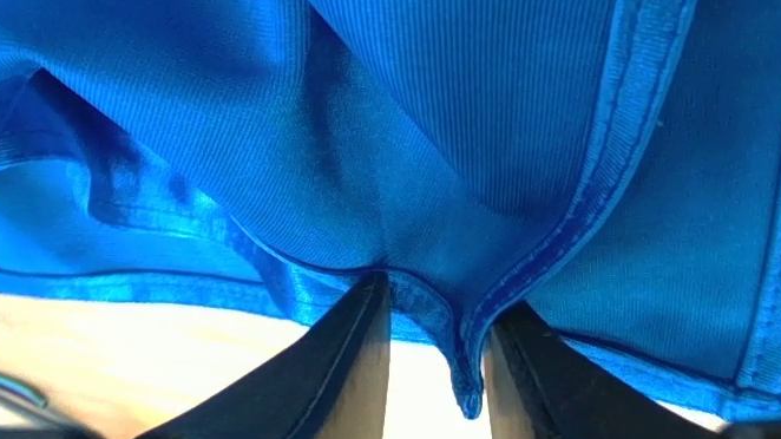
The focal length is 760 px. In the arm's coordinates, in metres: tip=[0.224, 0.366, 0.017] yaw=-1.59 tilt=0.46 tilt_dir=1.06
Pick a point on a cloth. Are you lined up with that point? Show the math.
Cloth: pixel (158, 46)
Going straight down, the gripper lands at: (442, 300)
Gap right in the picture ≈ -0.044 m
Gap up in the picture ≈ 0.051 m
Picture right, in the arm's axes = (cos(yaw), sin(yaw)) = (cos(-1.59), sin(-1.59)) = (-0.019, -1.000)
Picture up, in the arm's axes = (-sin(yaw), cos(yaw)) = (1.000, -0.019)
Move = gap right × picture right + gap up × picture up = -0.044 × (-0.019, -1.000) + 0.051 × (1.000, -0.019) = (0.052, 0.043) m
Goal = tip + move = (0.224, 0.366) + (0.052, 0.043) = (0.276, 0.409) m
Distance to move = √(0.052² + 0.043²) = 0.067 m
Lined up (within 0.02 m)? 0.067 ≥ 0.02, so no
